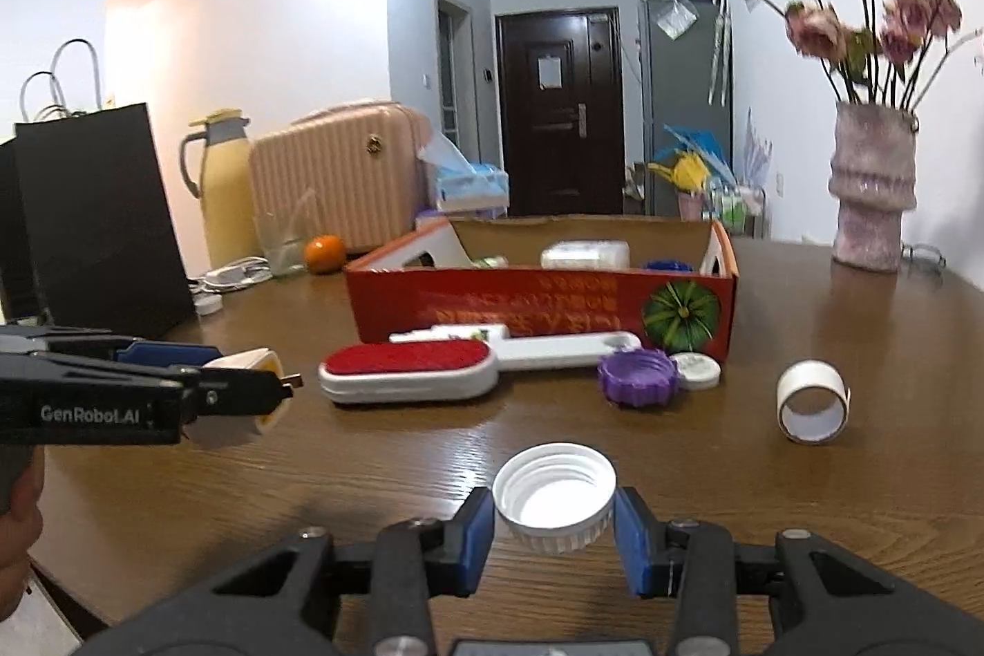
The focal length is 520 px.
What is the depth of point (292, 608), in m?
0.062
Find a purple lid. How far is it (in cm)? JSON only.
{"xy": [637, 377], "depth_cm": 32.5}
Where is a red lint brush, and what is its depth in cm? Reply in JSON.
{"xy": [408, 367], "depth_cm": 33.6}
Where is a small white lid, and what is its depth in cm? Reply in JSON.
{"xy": [697, 370], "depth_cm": 35.1}
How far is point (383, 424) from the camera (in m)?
0.325
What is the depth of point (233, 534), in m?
0.228
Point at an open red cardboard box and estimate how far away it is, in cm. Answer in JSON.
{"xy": [539, 308], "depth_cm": 39.1}
